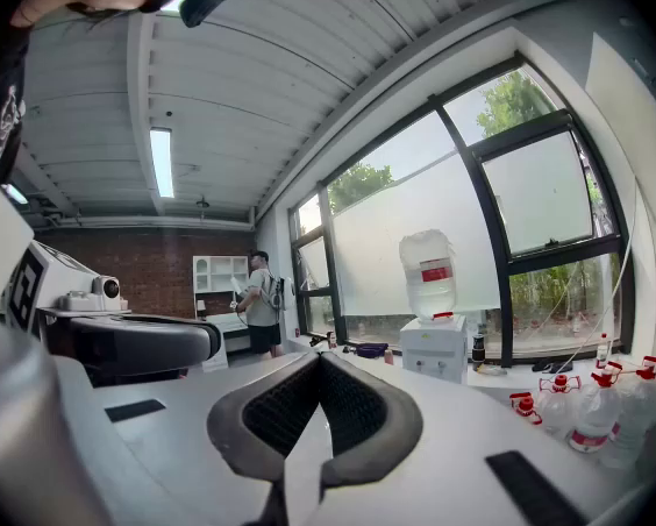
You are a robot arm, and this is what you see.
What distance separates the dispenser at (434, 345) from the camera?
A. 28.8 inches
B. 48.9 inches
A
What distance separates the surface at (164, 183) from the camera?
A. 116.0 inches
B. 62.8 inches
B
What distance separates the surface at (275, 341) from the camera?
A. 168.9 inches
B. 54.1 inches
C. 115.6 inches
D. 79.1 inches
D
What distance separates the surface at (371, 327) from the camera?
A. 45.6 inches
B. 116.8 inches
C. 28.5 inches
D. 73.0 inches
D
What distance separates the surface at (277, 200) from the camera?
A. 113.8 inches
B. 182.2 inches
A
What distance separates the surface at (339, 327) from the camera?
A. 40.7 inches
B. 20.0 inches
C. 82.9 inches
C
